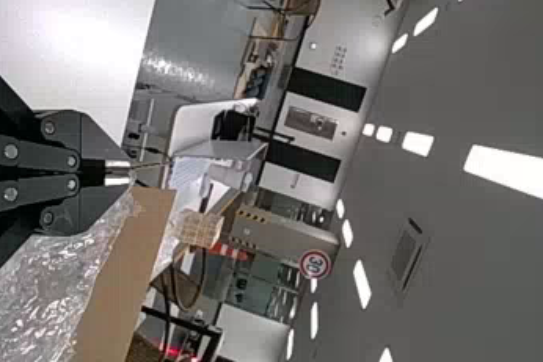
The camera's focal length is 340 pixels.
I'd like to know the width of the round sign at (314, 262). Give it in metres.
0.436 metres
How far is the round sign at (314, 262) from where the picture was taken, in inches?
197.4 inches
